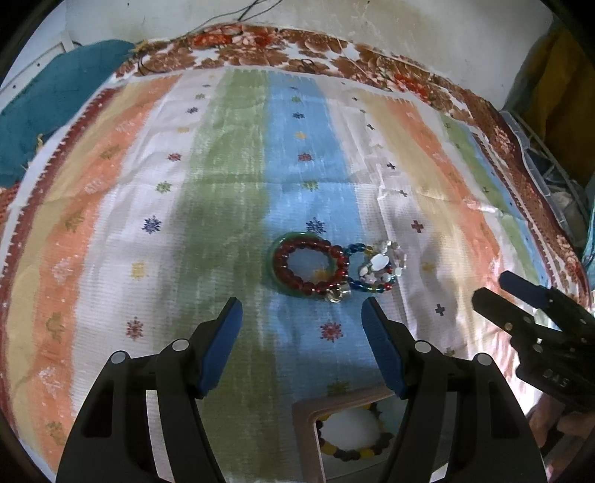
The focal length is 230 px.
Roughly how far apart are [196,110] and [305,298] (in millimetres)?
362

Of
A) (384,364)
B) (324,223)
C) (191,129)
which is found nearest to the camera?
(384,364)

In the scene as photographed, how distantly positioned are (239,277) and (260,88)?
0.403 metres

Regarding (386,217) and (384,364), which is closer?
(384,364)

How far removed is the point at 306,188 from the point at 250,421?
26.3 cm

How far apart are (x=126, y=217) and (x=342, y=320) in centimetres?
26.9

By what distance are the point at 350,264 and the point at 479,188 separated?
43.8 cm

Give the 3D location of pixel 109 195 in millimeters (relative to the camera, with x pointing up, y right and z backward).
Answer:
(66, -253, -217)

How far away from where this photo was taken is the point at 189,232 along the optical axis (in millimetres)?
225

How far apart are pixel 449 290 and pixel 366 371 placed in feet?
0.518

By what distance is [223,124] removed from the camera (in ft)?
1.037

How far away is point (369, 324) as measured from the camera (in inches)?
4.26

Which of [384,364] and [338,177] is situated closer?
[384,364]

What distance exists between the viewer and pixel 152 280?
0.187m

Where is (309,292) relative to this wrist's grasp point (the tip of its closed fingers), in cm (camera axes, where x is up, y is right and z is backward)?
(-0.8, 0.8, -7.8)

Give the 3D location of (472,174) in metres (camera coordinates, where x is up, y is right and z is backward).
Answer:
(0.182, 0.435, -0.440)

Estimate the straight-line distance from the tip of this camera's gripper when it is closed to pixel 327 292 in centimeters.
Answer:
9.2

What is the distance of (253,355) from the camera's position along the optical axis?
7.08 inches

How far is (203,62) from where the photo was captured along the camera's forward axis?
43.6 cm

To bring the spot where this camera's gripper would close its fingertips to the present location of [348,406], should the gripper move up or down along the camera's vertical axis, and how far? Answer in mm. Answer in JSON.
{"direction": "down", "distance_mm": 71}

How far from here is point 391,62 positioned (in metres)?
0.585

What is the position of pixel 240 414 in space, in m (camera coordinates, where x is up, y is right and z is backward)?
(-0.142, -0.051, -0.149)

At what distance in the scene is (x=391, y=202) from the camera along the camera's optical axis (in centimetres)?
29.8

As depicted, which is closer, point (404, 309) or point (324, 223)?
point (404, 309)

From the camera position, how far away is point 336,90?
1.486 ft

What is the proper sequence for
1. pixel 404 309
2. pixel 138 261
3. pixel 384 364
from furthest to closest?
1. pixel 404 309
2. pixel 138 261
3. pixel 384 364

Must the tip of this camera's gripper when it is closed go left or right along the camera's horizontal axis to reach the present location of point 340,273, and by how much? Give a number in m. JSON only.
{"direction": "right", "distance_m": 0.039}
